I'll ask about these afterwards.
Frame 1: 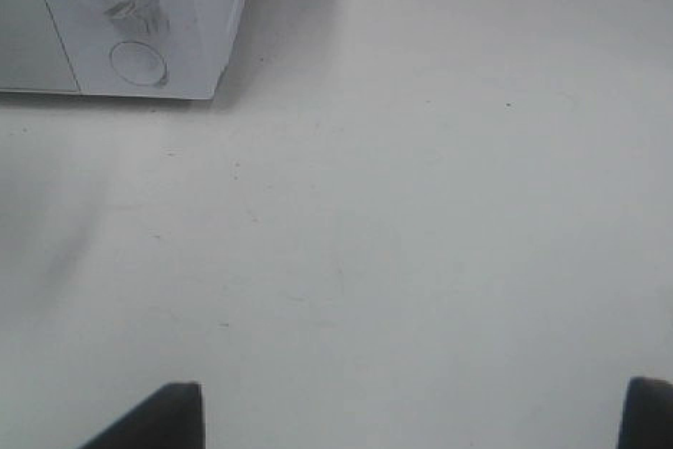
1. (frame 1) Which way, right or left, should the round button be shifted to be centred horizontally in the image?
right
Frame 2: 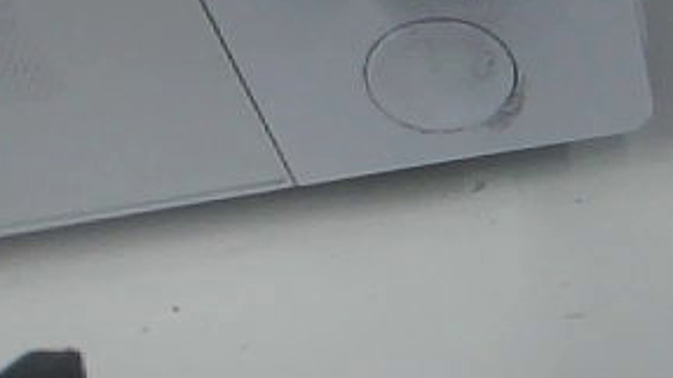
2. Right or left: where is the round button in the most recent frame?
right
